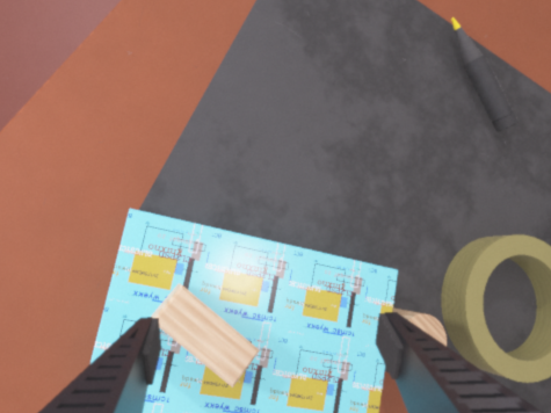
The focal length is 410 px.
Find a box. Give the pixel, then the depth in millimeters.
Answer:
[268,305], 250 millimeters

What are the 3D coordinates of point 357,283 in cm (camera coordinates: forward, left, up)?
(27.0, -5.2, -4.9)

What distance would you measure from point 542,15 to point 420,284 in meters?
0.28

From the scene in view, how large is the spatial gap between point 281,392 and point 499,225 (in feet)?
0.74

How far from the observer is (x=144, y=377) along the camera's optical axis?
11.9 centimetres

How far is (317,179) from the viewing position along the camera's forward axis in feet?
0.99

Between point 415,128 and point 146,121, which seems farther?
point 415,128

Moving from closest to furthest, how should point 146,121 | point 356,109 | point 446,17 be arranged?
point 146,121 < point 356,109 < point 446,17

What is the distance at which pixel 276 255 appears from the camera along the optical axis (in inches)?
10.04

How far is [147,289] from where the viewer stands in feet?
0.75

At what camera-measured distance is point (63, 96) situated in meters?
0.25

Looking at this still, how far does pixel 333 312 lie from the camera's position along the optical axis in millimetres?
263

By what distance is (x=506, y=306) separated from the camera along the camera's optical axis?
34.2 centimetres

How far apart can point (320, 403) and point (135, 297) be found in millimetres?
128

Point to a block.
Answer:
[205, 334]

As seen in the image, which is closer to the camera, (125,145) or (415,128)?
(125,145)

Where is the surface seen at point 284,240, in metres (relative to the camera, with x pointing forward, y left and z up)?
(0.289, -0.006, -0.024)

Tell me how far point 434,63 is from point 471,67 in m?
0.03

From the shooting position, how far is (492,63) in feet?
1.21
